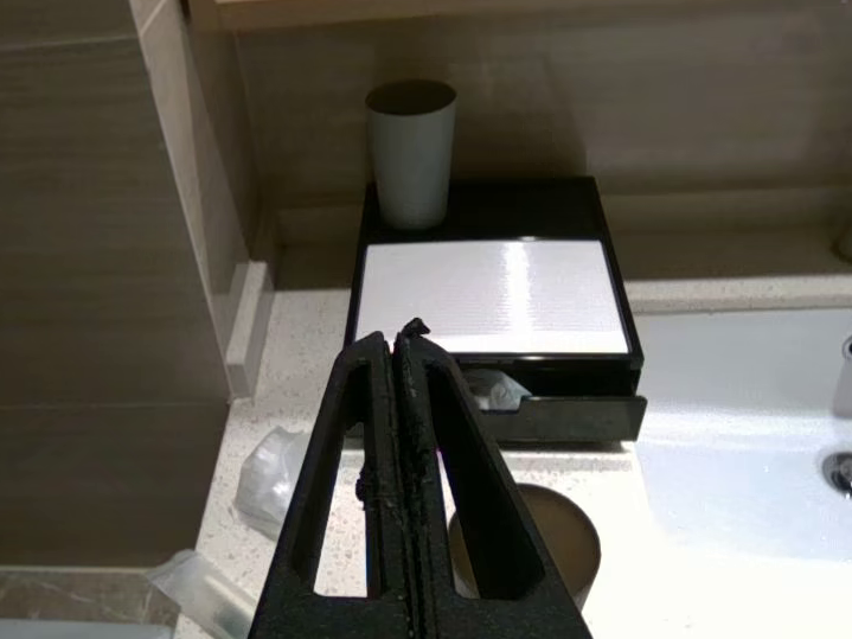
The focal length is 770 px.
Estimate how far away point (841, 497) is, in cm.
68.5
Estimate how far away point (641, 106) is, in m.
0.68
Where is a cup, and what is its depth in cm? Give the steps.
Pixel: (408, 104)
Endpoints: (410, 81), (410, 229)
Span in the image = 229 - 81 = 148 px
Physical span ≈ 12.3 cm
Distance from the camera = focal length * physical span / span in the image = 770 * 12.3 / 148 = 64.0 cm
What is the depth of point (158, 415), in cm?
66.0
